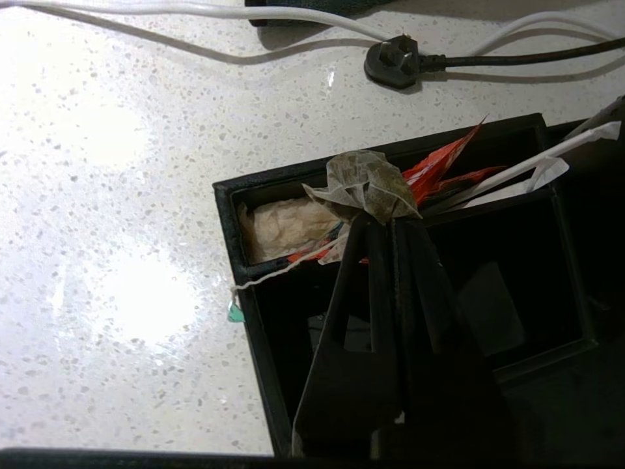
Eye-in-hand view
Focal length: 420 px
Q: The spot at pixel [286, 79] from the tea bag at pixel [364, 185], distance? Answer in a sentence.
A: The spot at pixel [286, 79] and the tea bag at pixel [364, 185] are 0.197 meters apart.
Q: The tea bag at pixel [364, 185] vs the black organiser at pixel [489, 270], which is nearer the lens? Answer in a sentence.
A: From the camera's viewpoint, the closer of the tea bag at pixel [364, 185] and the black organiser at pixel [489, 270] is the tea bag.
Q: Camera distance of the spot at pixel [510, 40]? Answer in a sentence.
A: From the look of it, the spot at pixel [510, 40] is 0.323 meters from the camera.
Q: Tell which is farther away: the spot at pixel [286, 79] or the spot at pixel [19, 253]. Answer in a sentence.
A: In this photo, of the spot at pixel [286, 79] and the spot at pixel [19, 253], the more distant one is the spot at pixel [286, 79].
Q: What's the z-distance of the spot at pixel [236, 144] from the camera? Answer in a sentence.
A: The camera depth at the spot at pixel [236, 144] is 0.287 meters.
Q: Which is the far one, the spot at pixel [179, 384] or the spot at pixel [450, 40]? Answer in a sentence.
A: Of the two, the spot at pixel [179, 384] and the spot at pixel [450, 40], the farther is the spot at pixel [450, 40].
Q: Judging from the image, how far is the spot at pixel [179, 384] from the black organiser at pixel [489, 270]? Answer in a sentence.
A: The actual distance between the spot at pixel [179, 384] and the black organiser at pixel [489, 270] is close to 0.194 meters.
